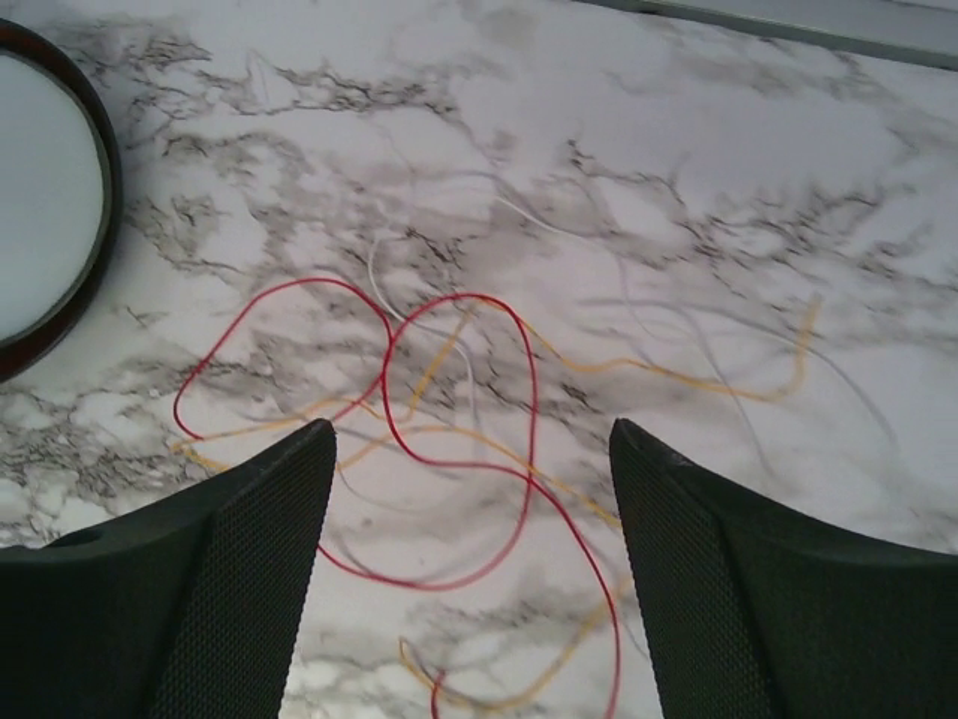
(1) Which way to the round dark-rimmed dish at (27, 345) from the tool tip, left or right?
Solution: Left.
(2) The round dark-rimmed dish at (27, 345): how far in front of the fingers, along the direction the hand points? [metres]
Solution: 0.12 metres.
